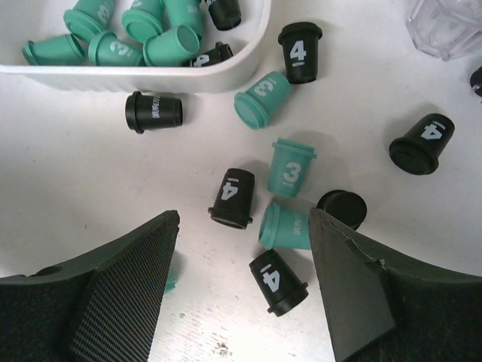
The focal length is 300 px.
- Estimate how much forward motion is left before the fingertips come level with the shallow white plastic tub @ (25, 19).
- ~8.5 in
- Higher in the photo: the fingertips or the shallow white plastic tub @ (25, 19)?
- the shallow white plastic tub @ (25, 19)
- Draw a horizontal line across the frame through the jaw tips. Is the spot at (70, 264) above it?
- no
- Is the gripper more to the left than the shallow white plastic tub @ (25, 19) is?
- no
